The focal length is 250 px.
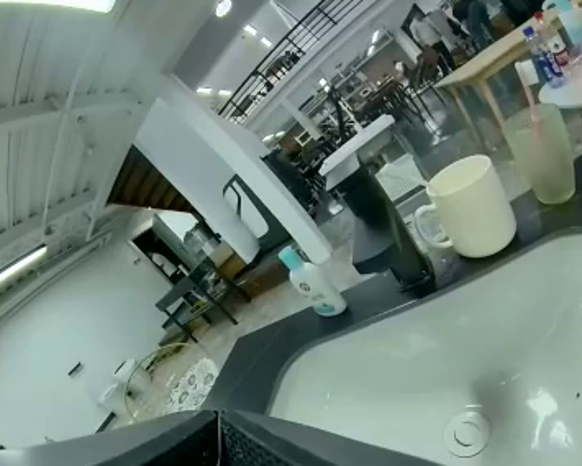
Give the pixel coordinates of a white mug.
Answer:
[469, 205]

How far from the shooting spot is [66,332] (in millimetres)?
2562

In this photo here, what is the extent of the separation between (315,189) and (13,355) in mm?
5167

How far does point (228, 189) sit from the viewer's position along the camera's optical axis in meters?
3.038

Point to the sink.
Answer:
[512,356]

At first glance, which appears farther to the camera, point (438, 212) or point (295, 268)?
point (295, 268)

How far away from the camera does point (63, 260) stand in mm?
2947

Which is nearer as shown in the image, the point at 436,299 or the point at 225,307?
the point at 436,299

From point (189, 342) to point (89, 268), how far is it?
7.543 feet

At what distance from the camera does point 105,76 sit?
1.829 meters

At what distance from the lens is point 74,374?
2327 mm

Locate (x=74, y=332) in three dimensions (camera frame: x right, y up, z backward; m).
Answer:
(-3.306, -1.427, -2.659)

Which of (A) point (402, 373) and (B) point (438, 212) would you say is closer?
(A) point (402, 373)

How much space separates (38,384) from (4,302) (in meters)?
1.349

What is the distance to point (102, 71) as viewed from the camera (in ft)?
5.734

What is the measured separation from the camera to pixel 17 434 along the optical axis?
123.9 centimetres

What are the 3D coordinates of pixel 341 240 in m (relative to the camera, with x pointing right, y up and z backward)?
(0.531, -0.070, -2.695)

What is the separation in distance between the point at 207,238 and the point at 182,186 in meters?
1.239

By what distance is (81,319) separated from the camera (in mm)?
2841
